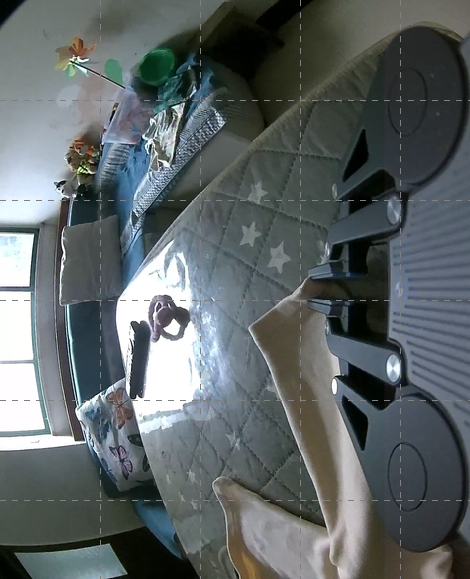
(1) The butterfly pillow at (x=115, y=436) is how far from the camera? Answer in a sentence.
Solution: Measured from the camera, the butterfly pillow at (x=115, y=436) is 1231 mm away.
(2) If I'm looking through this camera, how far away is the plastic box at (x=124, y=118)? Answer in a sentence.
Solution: The plastic box at (x=124, y=118) lies at roughly 1232 mm from the camera.
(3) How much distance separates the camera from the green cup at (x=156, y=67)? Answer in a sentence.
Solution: The camera is separated from the green cup at (x=156, y=67) by 1099 mm.
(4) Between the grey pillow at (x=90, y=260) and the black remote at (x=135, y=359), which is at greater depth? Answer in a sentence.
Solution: Between the grey pillow at (x=90, y=260) and the black remote at (x=135, y=359), the more distant from the lens is the grey pillow.
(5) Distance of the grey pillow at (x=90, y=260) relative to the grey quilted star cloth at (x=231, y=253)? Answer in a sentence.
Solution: From the grey quilted star cloth at (x=231, y=253) to the grey pillow at (x=90, y=260) it is 1767 mm.
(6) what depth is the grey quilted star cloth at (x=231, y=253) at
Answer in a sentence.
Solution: The grey quilted star cloth at (x=231, y=253) appears at a camera distance of 253 mm.
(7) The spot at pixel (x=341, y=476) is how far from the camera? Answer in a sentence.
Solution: The distance between the lens and the spot at pixel (x=341, y=476) is 132 mm.
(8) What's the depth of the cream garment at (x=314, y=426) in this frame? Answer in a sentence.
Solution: Seen from the camera, the cream garment at (x=314, y=426) lies at a depth of 150 mm.
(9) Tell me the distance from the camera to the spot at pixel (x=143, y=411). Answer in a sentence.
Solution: The range from the camera to the spot at pixel (x=143, y=411) is 452 mm.
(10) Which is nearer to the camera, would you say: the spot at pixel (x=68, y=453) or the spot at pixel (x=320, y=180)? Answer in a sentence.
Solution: Between the spot at pixel (x=68, y=453) and the spot at pixel (x=320, y=180), the one that comes first in depth is the spot at pixel (x=320, y=180).
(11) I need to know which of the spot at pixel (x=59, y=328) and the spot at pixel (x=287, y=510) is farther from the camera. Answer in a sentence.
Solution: Between the spot at pixel (x=59, y=328) and the spot at pixel (x=287, y=510), the one lying at greater depth is the spot at pixel (x=59, y=328).
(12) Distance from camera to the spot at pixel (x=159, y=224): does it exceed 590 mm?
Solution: yep
